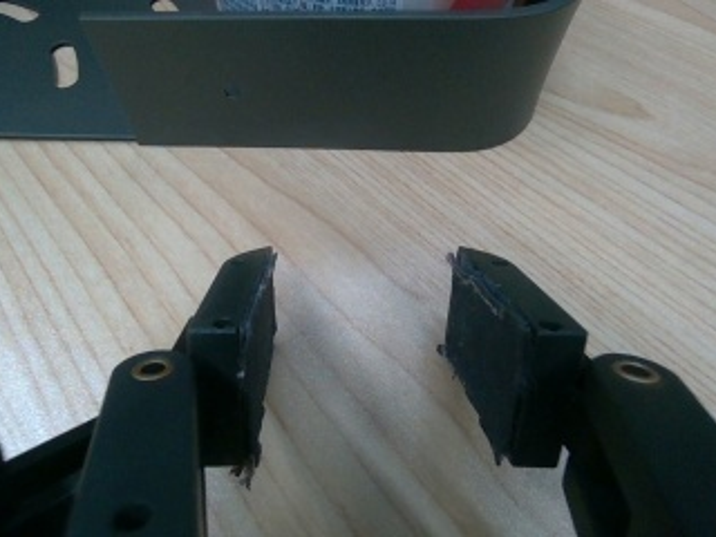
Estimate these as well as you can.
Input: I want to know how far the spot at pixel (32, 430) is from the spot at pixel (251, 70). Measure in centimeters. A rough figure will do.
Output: It's about 10 cm.
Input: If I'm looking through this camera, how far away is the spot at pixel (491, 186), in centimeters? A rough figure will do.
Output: 14 cm from the camera.
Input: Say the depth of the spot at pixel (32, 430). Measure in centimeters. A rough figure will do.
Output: Looks like 10 cm.
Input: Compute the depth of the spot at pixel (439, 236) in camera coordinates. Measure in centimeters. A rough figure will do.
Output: The depth is 13 cm.
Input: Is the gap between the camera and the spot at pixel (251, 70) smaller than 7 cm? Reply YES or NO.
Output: NO
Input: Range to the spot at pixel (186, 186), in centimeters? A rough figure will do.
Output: Depth: 13 cm.
